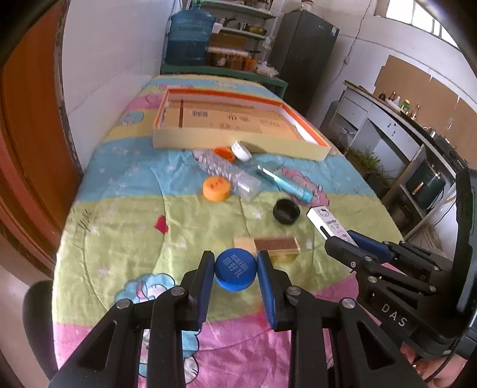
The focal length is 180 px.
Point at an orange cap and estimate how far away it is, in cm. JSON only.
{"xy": [216, 187], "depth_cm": 19.2}
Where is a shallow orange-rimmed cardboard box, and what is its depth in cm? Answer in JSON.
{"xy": [193, 119], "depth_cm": 29.6}
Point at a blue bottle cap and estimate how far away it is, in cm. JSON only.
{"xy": [235, 266], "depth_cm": 11.4}
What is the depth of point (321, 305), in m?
0.066
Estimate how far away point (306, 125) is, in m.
0.356
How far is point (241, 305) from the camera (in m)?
0.131
